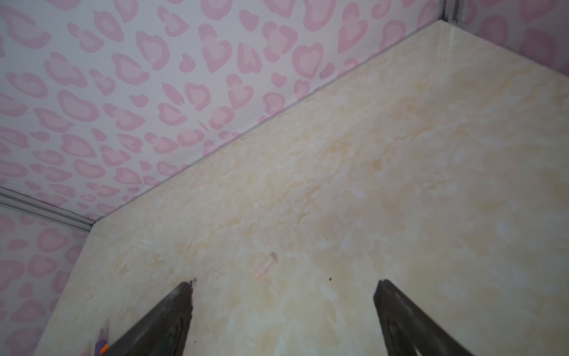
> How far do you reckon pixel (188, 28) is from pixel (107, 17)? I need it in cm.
13.6 cm
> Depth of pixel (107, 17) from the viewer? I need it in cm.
35.5 cm
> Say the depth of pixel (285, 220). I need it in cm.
33.5 cm
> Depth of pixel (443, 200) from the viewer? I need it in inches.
9.6 in
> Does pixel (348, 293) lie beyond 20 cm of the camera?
yes
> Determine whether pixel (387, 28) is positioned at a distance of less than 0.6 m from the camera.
yes
